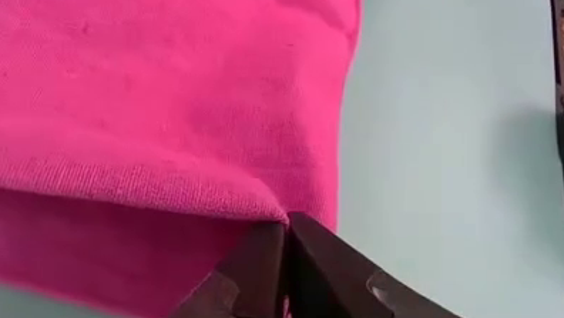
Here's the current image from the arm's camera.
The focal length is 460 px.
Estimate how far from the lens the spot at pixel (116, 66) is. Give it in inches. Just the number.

5.4

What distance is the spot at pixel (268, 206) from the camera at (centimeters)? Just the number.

10.8

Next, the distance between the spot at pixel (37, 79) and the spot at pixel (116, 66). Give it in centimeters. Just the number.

2.3

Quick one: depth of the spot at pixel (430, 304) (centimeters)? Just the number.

6.6

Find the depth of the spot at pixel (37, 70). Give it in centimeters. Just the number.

12.8

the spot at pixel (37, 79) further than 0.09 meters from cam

yes

